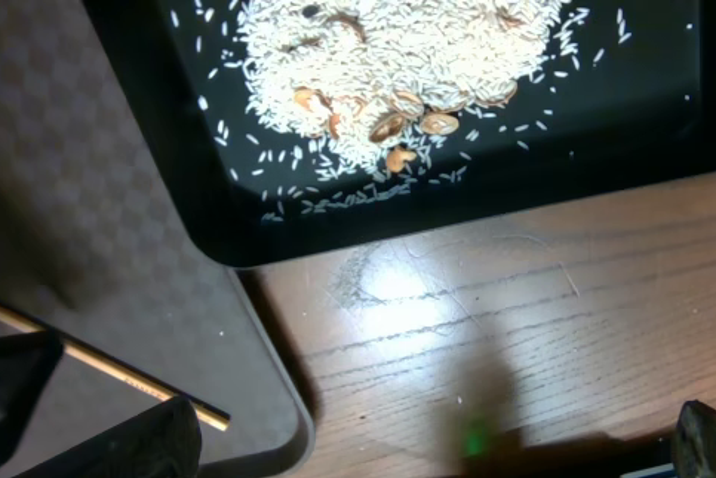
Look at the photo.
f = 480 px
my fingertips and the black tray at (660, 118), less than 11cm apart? Nope
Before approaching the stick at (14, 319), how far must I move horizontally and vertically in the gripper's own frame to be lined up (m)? 0.268 to the left, 0.087 down
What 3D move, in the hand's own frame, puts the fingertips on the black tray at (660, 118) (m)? 0.115 to the right, 0.038 up, 0.179 forward
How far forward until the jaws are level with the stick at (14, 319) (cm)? 18.9
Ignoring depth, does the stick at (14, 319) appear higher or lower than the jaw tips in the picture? Higher
